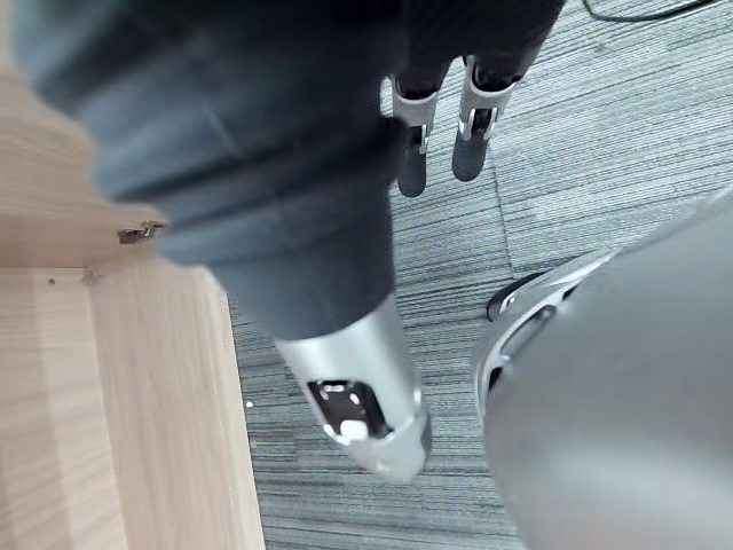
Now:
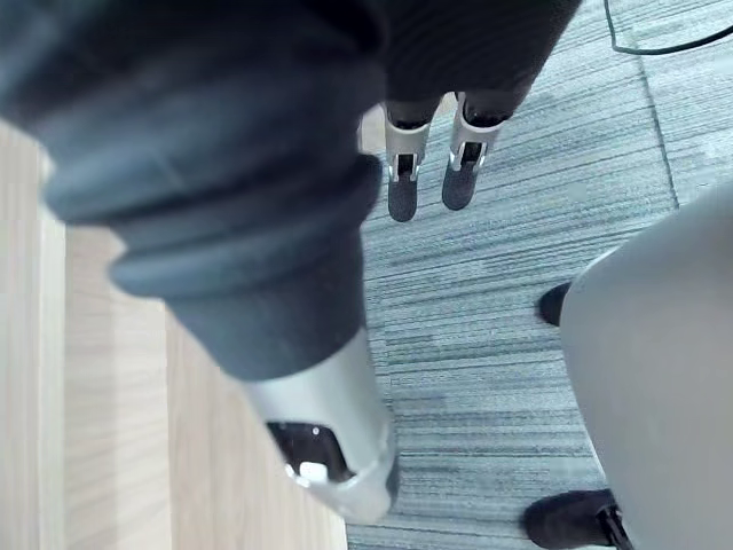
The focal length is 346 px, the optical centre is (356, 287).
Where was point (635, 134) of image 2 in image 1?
[476, 195]
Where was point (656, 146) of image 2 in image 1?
[494, 206]
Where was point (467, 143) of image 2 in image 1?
moved
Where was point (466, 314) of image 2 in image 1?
hidden
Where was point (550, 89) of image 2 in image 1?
hidden
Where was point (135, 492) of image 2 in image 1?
[85, 508]
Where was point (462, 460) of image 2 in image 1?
[346, 476]
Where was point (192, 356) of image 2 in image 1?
[124, 390]
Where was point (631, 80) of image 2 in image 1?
hidden
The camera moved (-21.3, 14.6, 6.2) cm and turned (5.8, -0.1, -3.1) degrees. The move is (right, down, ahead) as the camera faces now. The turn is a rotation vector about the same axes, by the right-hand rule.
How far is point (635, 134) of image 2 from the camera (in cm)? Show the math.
In image 1: (476, 195)
Lens distortion: small
Without the rotation = (476, 195) rotated by (-5.8, 0.1, 3.1) degrees = (478, 238)
Shift in x = 478 - 635 = -157 px
Pixels from centre = 478 - 356 = 122 px
Depth = (focal length * move right - pixels from centre * move ahead) / shift = (346 * (-21.3) - 122 * 6.2) / (-157) = (-7369.8 - 756.4) / (-157) = -8126.2 / (-157) = 51.8 cm
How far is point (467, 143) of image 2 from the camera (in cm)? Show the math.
In image 1: it moved, so can't triangulate
Depth ≈ 16.3 cm
